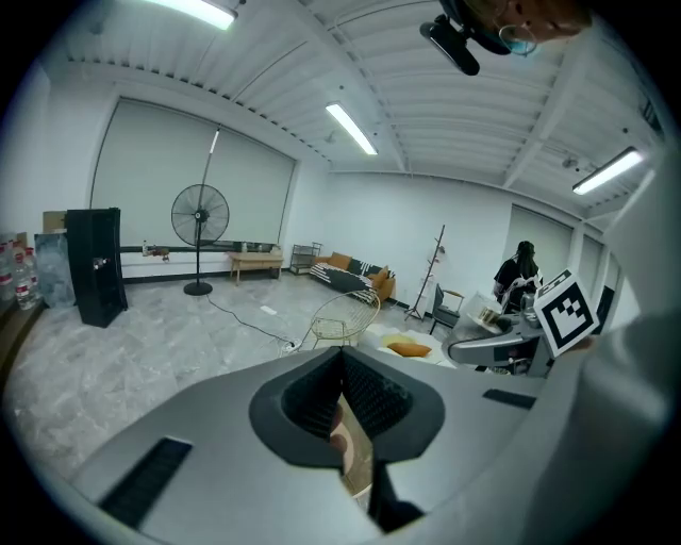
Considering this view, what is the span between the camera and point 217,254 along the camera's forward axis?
2.40m

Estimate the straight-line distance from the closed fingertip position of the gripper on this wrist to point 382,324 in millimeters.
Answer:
2436

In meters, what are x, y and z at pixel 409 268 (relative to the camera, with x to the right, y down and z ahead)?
(1.409, -0.010, 3.081)

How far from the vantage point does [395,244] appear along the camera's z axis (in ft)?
10.51

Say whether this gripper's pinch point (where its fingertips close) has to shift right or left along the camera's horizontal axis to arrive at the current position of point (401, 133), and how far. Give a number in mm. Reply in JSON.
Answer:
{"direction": "right", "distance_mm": 966}

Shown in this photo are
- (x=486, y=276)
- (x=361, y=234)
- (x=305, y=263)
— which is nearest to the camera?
(x=486, y=276)

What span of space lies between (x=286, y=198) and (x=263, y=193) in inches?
23.61

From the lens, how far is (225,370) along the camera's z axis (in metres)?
0.95

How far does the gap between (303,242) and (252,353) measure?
3.09 m

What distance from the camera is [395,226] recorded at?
3.18 meters

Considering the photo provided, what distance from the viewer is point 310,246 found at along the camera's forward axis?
4.14 meters

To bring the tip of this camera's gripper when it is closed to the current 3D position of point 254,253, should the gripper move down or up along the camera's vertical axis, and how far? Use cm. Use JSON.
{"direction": "up", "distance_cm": 35.6}

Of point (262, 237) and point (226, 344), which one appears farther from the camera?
point (262, 237)

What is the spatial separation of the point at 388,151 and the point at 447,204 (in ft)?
4.94

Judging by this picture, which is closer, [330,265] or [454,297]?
[454,297]

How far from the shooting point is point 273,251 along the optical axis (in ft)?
11.22

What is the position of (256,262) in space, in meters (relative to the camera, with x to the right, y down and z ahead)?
(-1.387, -0.116, 2.542)

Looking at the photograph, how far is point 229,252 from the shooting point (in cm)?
260.1

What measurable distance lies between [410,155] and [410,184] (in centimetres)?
58.5

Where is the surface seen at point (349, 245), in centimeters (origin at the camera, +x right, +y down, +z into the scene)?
(24.7, -56.8, 377.3)

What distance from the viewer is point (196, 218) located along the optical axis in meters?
1.58

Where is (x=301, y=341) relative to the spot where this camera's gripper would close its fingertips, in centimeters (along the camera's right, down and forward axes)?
(-39.2, 68.6, 143.5)

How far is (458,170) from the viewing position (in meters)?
2.34

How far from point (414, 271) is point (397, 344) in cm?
207.5

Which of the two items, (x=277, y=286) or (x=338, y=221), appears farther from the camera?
(x=338, y=221)

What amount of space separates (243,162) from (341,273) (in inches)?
111.84

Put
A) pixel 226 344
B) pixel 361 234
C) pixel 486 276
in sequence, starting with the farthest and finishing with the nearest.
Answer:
1. pixel 361 234
2. pixel 486 276
3. pixel 226 344
